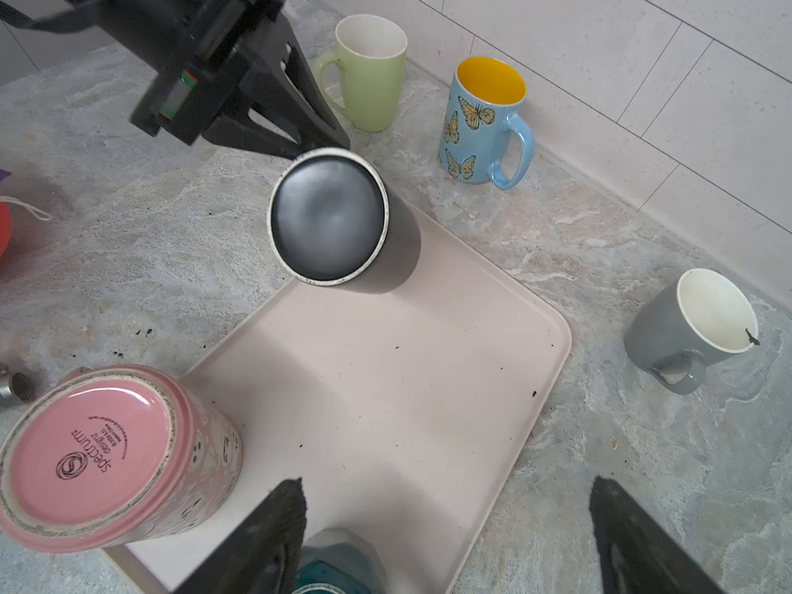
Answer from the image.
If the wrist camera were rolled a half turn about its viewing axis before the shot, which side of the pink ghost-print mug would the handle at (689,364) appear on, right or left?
left
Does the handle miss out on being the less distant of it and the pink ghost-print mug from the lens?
yes
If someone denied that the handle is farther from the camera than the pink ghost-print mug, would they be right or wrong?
wrong
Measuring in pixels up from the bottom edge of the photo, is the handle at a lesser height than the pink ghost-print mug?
no
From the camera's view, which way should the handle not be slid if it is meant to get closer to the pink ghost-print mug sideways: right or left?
right
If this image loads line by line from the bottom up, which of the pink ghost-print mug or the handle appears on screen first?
the pink ghost-print mug
